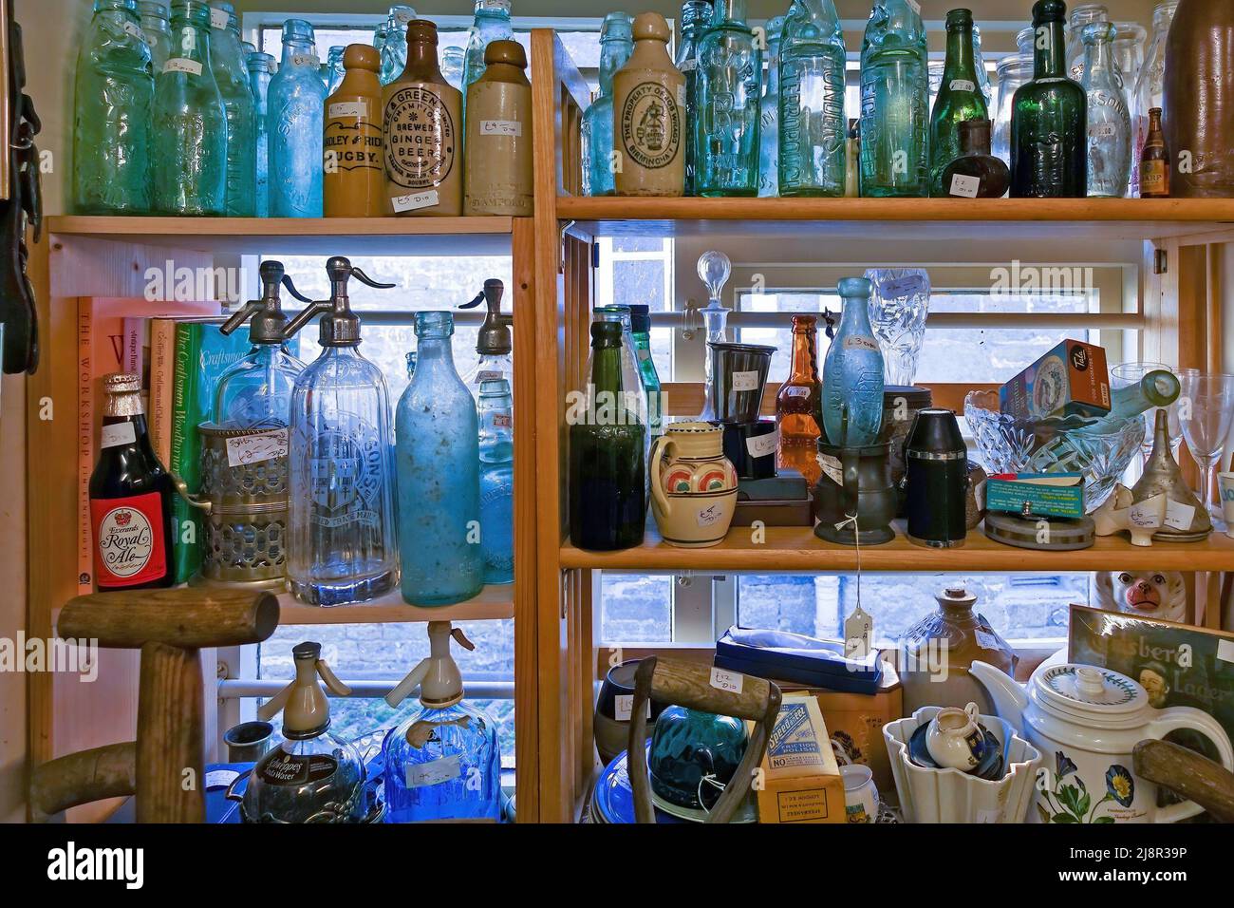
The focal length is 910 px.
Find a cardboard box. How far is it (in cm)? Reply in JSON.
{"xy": [800, 768], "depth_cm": 83.3}
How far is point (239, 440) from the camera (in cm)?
83.3
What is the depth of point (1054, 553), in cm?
79.5
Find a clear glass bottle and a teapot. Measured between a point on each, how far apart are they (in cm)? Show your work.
Clear glass bottle: pixel (340, 463), depth ≈ 84.1 cm
Teapot: pixel (1094, 742), depth ≈ 82.3 cm
Gap across the image ≈ 73.1 cm
Depth gap = 84.1 − 82.3 = 1.8 cm
Distance = √(gap across the image² + depth gap²) = √(73.1² + 1.8²) = 73.1 cm
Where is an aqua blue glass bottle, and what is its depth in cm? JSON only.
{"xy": [437, 473], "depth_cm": 83.4}
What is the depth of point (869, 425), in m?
0.88
